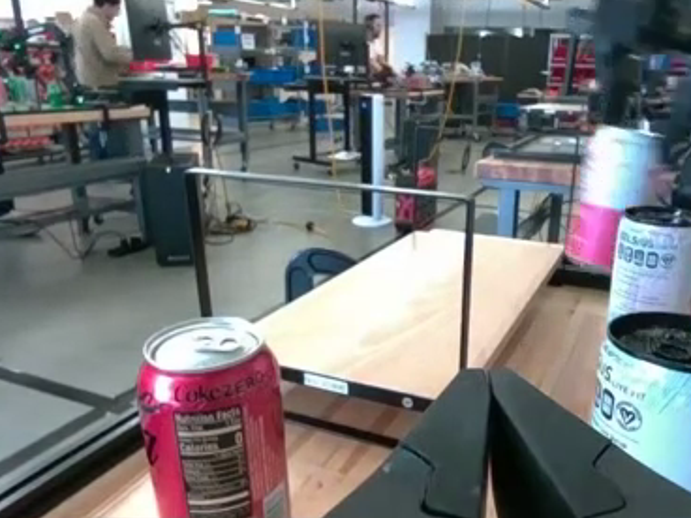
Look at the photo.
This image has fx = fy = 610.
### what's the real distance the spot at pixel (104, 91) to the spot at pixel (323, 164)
141.5 centimetres

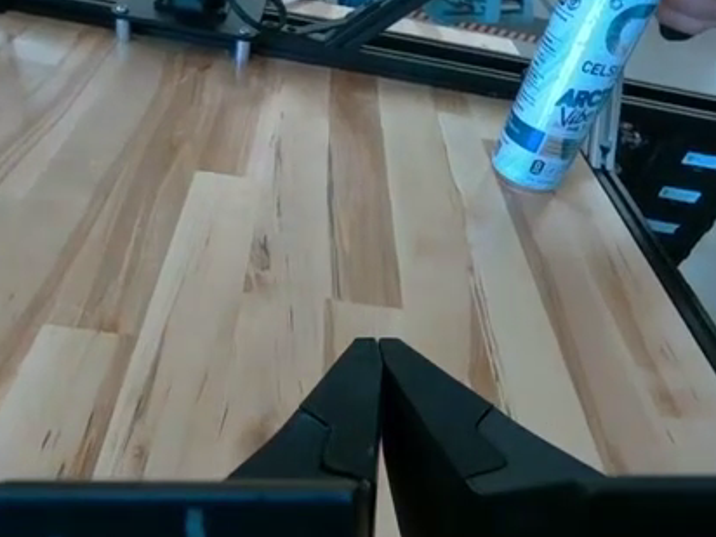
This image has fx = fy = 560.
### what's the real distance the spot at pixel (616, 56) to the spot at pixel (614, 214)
12.2 centimetres

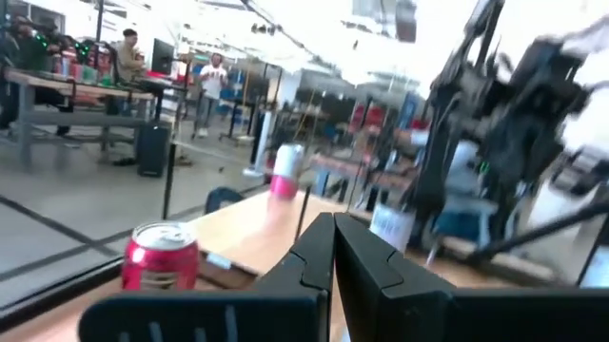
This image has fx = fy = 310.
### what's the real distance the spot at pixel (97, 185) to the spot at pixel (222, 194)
278.0 centimetres

